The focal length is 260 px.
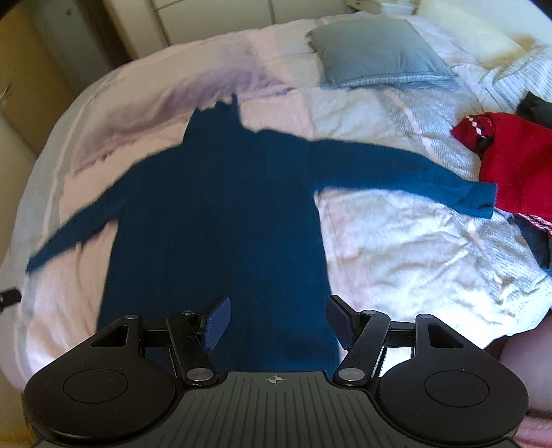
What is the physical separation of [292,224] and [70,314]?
1.812ft

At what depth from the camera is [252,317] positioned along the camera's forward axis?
388 mm

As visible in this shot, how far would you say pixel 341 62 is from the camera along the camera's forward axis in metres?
0.584

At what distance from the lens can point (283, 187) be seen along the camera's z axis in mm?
488

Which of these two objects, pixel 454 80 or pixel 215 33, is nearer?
pixel 454 80

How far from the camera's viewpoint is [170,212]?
497mm

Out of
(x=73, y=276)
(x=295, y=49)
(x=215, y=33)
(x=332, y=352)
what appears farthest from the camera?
(x=215, y=33)

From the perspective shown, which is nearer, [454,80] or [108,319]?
[108,319]

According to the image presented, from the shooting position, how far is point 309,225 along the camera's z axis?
0.445 m

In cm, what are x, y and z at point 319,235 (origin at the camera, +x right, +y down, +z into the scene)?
(7.0, -0.2, 43.6)

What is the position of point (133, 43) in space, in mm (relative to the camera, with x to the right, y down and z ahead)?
(-1050, -1397, 1221)

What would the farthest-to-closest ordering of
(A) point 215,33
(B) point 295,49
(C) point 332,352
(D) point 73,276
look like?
1. (A) point 215,33
2. (B) point 295,49
3. (D) point 73,276
4. (C) point 332,352

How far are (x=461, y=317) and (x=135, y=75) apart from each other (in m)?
1.139

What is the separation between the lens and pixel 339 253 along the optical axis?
41.8cm

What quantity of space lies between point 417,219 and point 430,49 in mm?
555

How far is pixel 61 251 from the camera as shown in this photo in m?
0.505

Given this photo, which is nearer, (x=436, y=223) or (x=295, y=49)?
(x=436, y=223)

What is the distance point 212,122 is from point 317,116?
0.268 meters

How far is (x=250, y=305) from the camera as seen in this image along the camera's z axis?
0.396 meters

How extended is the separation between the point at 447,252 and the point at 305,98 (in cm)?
51.6

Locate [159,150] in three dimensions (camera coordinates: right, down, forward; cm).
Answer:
(-31.8, -23.3, 60.4)

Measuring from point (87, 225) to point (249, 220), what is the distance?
445 millimetres

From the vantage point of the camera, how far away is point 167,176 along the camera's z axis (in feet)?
1.798
